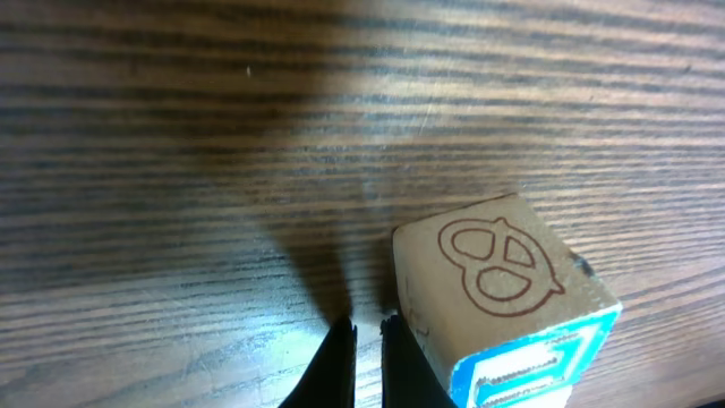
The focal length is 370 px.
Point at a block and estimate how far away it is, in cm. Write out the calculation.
Position in the image: (510, 307)
Opposite edges: (419, 344), (578, 257)
Span in the image = sqrt((578 - 419)**2 + (344 - 257)**2) = 181 px
Real span ~ 3.6 cm
Distance = focal length * real span / span in the image = 370 * 3.6 / 181 = 7.4 cm
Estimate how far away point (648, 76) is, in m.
0.070
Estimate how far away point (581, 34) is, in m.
0.060
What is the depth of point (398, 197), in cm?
7.3
